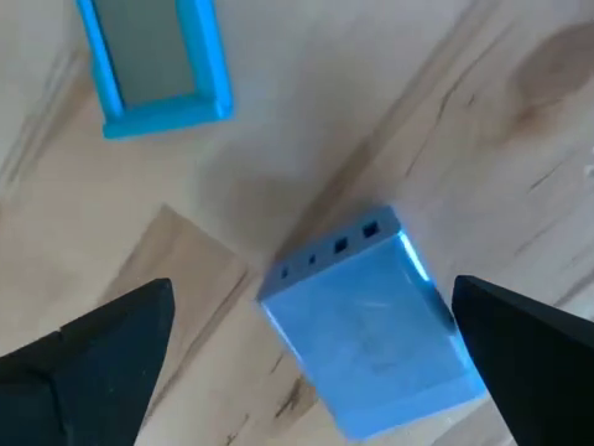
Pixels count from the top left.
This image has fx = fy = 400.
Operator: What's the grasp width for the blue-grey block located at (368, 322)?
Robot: It's about 4.3 centimetres across.
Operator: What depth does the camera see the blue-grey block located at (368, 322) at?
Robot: Looks like 10.9 centimetres.
